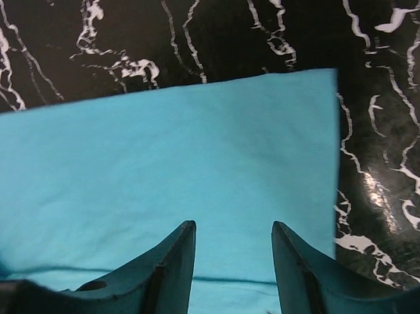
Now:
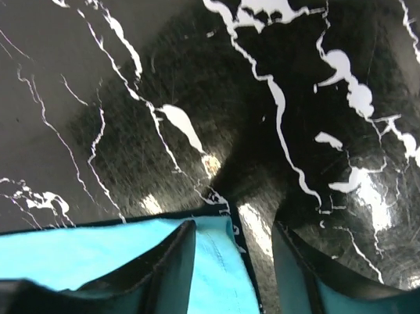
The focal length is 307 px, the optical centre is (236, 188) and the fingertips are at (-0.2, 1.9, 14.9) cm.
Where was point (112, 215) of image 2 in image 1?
[194, 76]
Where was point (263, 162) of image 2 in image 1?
[326, 10]
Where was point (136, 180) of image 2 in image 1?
[220, 38]
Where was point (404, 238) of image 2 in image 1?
out of view
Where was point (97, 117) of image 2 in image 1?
out of view
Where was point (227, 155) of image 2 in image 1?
[298, 7]
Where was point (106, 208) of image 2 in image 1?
[191, 70]
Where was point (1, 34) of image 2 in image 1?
out of view
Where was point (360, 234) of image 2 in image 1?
[398, 71]
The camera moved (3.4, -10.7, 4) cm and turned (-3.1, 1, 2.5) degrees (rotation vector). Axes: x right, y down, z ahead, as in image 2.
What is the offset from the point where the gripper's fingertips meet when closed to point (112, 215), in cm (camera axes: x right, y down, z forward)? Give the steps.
In image 1: (194, 76)
Lens distortion: small
Without the rotation = (194, 76) rotated by (3.1, -1, -2.5) degrees = (182, 59)
Disparity in y = 59 - 215 = -156 px
Pixels from centre = 59 - 188 = -129 px
Depth = (focal length * move down - pixels from centre * move ahead) / disparity = (307 * (-10.7) - (-129) * 4) / (-156) = (-3284.9 - (-516)) / (-156) = -2768.9 / (-156) = 17.7 cm
Right of the camera = (x - centre x) * depth / focal length = (112 - 236) * 17.7 / 307 = -7.1 cm
Down from the camera = (y - centre y) * depth / focal length = (215 - 188) * 17.7 / 307 = 1.6 cm
Offset = (right, down, depth) - fingertips = (-7.1, 1.6, 17.7) - (-0.2, 1.9, 14.9) = (-6.9, -0.3, 2.8) cm
If I closed now, would that point be between the fingertips? no
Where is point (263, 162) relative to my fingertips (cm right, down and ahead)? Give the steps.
In image 1: (326, 10)
Lens distortion: small
Without the rotation = (326, 10) rotated by (3.1, -1, -2.5) degrees = (315, -16)
Disparity in y = -16 - 162 = -178 px
Pixels from centre = -16 - 188 = -204 px
Depth = (focal length * move down - pixels from centre * move ahead) / disparity = (307 * (-10.7) - (-204) * 4) / (-178) = (-3284.9 - (-816)) / (-178) = -2468.9 / (-178) = 13.9 cm
Right of the camera = (x - centre x) * depth / focal length = (263 - 236) * 13.9 / 307 = 1.2 cm
Down from the camera = (y - centre y) * depth / focal length = (162 - 188) * 13.9 / 307 = -1.2 cm
Offset = (right, down, depth) - fingertips = (1.2, -1.2, 13.9) - (-0.2, 1.9, 14.9) = (1.4, -3.1, -1.0) cm
If I closed now, would that point be between the fingertips? no
